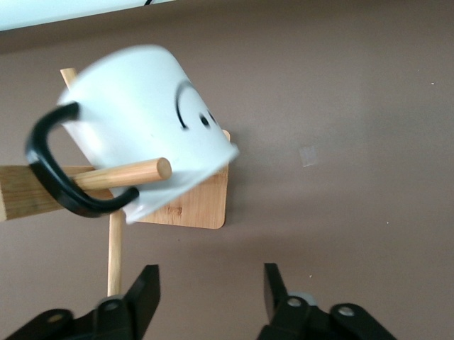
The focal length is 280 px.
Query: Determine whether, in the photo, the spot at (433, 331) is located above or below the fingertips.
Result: below
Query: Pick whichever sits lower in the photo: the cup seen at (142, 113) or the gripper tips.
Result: the gripper tips
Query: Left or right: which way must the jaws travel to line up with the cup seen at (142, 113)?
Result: left
